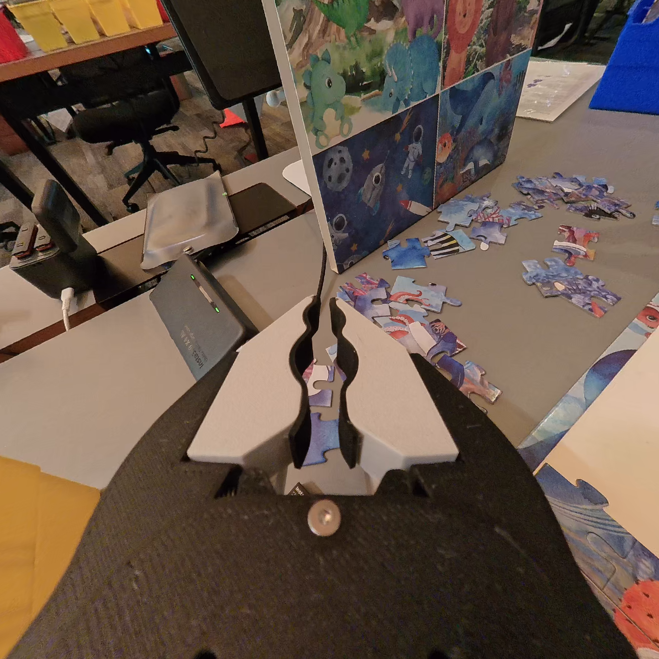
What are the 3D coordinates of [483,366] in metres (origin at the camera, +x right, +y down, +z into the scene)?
(0.118, 0.028, 0.211)

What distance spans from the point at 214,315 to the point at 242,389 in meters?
0.155

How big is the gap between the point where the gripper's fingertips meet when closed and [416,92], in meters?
0.216

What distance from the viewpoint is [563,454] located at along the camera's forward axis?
172mm

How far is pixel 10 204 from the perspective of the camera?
6.678ft

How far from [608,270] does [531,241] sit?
0.219 ft

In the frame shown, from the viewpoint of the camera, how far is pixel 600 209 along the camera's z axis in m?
0.299

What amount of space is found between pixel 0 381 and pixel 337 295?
315 mm

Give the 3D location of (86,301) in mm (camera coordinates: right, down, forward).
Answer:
(-262, -30, 298)

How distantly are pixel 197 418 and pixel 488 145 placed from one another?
425mm

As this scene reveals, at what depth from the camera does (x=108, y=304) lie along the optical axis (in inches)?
11.90

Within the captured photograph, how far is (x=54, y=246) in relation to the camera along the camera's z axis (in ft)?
0.902

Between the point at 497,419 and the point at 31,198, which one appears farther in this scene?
the point at 31,198

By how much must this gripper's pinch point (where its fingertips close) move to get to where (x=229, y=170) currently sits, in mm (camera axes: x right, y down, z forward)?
(-710, -1113, 1810)

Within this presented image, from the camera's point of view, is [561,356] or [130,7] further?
[130,7]

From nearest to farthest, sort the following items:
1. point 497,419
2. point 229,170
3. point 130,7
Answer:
point 497,419 < point 130,7 < point 229,170

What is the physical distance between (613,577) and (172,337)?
1.034ft

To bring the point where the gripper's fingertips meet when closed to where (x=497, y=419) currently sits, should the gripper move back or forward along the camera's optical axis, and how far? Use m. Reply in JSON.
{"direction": "forward", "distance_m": 0.036}

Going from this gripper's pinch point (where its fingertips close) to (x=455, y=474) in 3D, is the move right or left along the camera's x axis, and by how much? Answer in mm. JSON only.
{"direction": "right", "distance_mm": 28}

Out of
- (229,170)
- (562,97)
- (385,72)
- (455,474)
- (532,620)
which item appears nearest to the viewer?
(532,620)

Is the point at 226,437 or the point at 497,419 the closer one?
the point at 226,437

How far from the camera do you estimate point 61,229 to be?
0.260 m

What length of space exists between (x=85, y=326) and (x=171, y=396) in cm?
14.1

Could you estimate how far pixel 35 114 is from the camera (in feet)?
3.417

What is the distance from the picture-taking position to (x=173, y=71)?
1.197m

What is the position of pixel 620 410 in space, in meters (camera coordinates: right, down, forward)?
(0.192, 0.054, 0.183)

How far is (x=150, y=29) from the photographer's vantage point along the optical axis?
969mm
